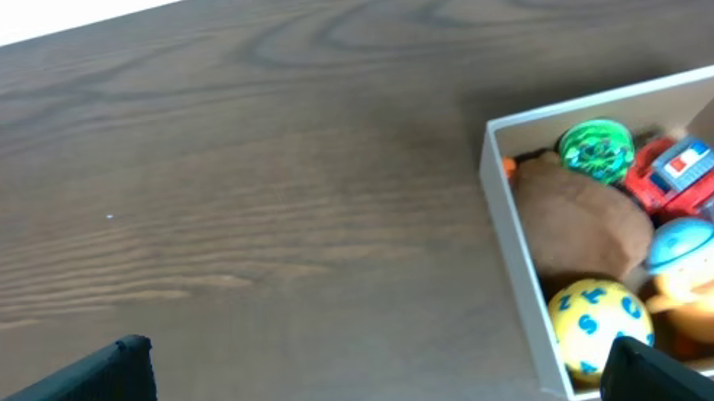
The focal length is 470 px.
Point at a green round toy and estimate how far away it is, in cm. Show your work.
Pixel: (597, 146)
Endpoints: (565, 134), (634, 162)
Apparent span = √((634 − 565)² + (162 − 134)²) = 74 px
True span ≈ 5.2 cm
Distance from the camera = focal length × true span ÷ apparent span = 470 × 5.2 ÷ 74 = 33.0 cm
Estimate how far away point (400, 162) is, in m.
0.440
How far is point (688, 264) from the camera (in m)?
0.289
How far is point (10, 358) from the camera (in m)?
0.439
